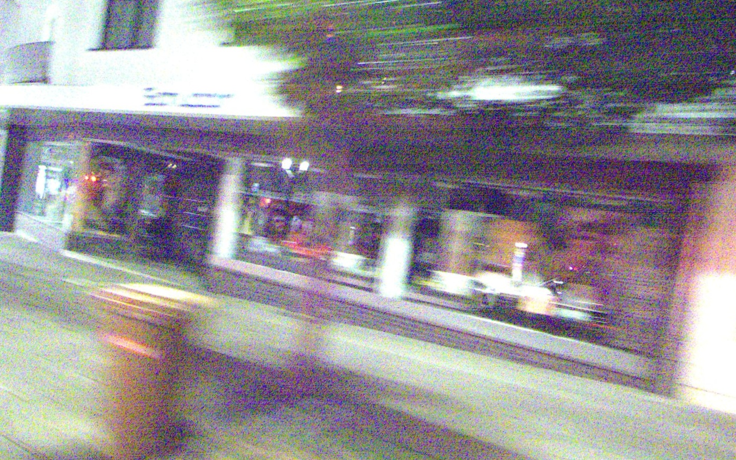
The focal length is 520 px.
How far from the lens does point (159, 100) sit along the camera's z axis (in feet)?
27.8

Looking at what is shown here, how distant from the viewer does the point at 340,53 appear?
5.64ft

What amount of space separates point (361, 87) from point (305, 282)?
6.63m

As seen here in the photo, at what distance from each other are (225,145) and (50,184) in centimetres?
841

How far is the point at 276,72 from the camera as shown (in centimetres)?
262

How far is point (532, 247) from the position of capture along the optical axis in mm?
7732

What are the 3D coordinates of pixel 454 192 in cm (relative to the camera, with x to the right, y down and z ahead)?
(42, -18, 265)

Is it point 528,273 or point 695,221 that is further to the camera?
point 528,273

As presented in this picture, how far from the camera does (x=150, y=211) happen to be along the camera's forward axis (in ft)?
69.0

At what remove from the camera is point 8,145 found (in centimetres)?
1480

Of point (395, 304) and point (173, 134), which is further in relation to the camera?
point (173, 134)

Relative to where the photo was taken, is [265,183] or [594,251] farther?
[265,183]

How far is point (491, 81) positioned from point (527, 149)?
0.67 metres

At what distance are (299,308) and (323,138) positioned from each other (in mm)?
6708

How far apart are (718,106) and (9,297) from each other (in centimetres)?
736

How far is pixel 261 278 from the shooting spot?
346 inches

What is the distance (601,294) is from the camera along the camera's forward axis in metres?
7.13

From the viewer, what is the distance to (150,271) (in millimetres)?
10601

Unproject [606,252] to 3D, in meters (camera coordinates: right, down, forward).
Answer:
(3.19, 0.30, 7.30)

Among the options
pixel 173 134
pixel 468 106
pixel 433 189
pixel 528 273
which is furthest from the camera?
pixel 173 134

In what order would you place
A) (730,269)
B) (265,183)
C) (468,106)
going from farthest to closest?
1. (265,183)
2. (730,269)
3. (468,106)

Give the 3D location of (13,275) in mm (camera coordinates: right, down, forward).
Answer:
(-5821, 719, 7992)

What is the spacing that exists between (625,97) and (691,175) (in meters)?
5.14
